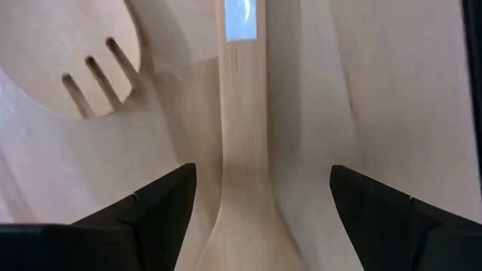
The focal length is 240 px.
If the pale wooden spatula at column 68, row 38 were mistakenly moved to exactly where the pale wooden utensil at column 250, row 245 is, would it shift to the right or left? Right.
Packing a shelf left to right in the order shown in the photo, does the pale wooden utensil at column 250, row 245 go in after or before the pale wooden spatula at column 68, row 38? After.
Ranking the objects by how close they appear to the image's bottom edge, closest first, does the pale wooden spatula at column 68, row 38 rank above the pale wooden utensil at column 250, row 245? No.
